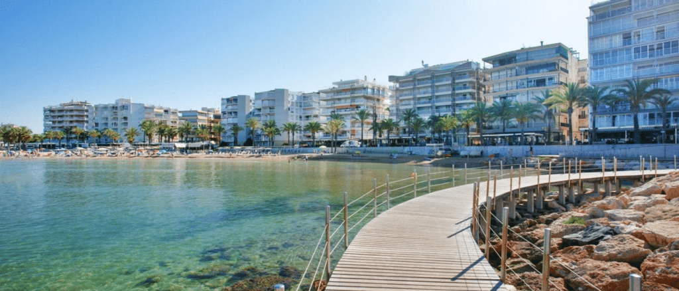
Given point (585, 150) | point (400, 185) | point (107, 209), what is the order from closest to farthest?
1. point (107, 209)
2. point (400, 185)
3. point (585, 150)

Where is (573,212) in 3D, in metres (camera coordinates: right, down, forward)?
(10.10, 2.90, 17.03)

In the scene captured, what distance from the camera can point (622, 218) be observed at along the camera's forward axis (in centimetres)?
1401

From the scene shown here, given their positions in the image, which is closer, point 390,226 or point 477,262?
point 477,262

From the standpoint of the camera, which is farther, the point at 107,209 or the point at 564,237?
the point at 107,209

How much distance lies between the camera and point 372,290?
7215mm

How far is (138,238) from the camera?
16984 millimetres

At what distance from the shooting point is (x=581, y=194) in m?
24.5

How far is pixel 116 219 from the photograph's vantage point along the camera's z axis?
68.5 ft

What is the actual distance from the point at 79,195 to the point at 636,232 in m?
34.0

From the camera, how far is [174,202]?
2675cm

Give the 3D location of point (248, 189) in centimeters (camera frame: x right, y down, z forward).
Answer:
(-787, 375, 3409)

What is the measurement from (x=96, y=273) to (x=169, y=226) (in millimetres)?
6696

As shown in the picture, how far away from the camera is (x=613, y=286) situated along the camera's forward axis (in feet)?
28.5

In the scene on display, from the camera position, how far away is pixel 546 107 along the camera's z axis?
74562 mm

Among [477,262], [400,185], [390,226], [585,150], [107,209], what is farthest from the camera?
[585,150]

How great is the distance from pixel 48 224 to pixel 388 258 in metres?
18.9

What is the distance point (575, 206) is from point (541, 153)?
41.6 m

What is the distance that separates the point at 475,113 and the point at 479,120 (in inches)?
222

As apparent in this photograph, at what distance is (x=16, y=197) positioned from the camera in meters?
28.8

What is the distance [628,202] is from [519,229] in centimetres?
576

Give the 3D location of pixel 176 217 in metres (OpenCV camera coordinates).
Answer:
(-8.82, 3.90, 21.41)
